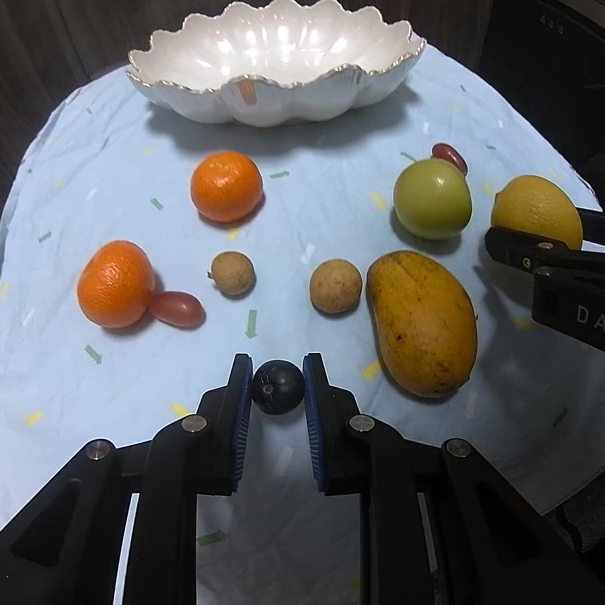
> After exchanging the two side halves of this picture, would the left half contain the mango?
yes
> If you numbered the mango and the grape tomato at (x=177, y=309) from left to right, which would get number 1: the mango or the grape tomato at (x=177, y=309)?
the grape tomato
> Along the camera's left-right direction, which way would the grape tomato at (x=177, y=309) have to move to get closer to the longan: right or left?
right
